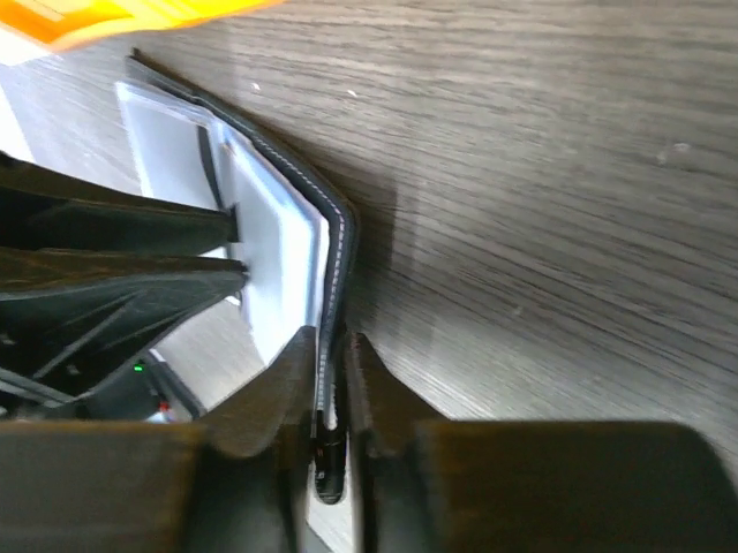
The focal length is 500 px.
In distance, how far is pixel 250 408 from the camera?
0.268 ft

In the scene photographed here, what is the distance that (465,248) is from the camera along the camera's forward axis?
0.12 meters

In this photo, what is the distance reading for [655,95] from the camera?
77 millimetres

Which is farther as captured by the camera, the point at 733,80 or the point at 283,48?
the point at 283,48

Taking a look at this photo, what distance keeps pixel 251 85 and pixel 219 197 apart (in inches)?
2.33

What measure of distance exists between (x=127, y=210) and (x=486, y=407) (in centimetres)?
13.9

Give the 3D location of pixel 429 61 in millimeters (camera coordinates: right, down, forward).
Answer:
(12, -44, 103)

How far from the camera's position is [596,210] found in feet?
0.30

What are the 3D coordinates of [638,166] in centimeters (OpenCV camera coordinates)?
(4.4, -1.8, 8.4)

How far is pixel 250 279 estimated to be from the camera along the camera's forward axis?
198 mm

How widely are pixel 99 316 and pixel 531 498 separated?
17.1cm

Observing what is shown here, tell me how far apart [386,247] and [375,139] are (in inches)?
1.22

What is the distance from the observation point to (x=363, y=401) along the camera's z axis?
0.292ft

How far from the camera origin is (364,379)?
9.8 cm

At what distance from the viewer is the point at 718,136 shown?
7.4 centimetres

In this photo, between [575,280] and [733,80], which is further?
[575,280]

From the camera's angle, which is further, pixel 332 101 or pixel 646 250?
pixel 332 101

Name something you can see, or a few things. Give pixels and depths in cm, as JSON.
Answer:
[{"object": "black stitched cover", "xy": [339, 254], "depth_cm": 13.7}]
